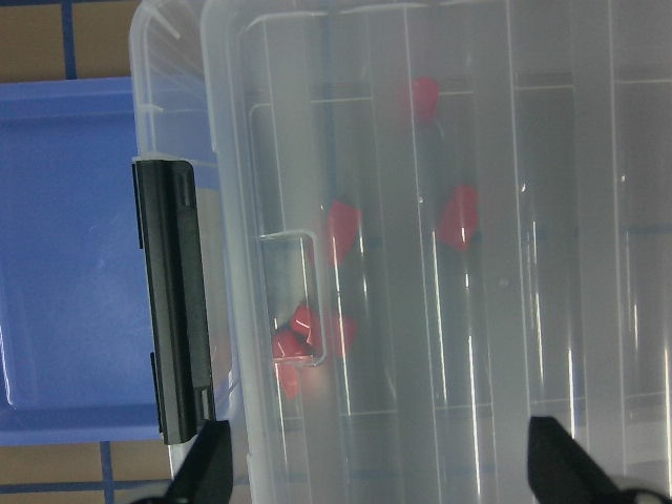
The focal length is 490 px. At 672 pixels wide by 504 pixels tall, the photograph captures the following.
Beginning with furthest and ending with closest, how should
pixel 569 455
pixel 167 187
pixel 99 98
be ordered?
1. pixel 99 98
2. pixel 167 187
3. pixel 569 455

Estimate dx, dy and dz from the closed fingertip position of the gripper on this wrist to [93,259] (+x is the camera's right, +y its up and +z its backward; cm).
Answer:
(-24.5, 5.2, -30.2)

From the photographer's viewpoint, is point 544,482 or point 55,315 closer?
point 544,482

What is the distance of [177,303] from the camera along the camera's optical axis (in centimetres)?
30.1

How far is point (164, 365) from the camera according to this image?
0.301 m

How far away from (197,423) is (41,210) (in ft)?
0.929

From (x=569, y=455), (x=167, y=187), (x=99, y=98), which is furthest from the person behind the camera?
(x=99, y=98)

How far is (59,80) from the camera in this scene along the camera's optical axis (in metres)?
0.425

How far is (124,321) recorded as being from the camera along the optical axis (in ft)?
1.535

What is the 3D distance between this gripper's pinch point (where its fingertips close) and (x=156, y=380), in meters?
0.192

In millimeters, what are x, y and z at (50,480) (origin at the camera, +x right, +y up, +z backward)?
(-289, -227, -486)

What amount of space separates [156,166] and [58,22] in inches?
10.47

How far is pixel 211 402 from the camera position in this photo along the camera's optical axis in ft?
1.034

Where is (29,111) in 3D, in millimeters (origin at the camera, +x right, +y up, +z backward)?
(-281, 130, -442)

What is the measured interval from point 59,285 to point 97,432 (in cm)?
14.4

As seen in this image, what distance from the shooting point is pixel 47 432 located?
1.500ft

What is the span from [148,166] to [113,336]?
24.6 centimetres

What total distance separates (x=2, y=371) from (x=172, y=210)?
0.316 metres

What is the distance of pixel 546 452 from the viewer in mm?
132

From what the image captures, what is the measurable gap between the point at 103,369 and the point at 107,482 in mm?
118

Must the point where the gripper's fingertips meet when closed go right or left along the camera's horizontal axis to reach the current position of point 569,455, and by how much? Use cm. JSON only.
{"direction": "right", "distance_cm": 4.5}

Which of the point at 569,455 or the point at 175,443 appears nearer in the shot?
the point at 569,455

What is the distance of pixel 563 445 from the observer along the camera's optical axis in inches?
4.96

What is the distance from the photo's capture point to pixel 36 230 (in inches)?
18.10

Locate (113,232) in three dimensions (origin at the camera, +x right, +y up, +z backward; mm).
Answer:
(-212, 20, -460)

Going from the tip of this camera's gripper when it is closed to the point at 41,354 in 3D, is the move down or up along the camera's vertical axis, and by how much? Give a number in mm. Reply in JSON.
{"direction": "down", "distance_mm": 40}

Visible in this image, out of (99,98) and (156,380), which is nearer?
(156,380)
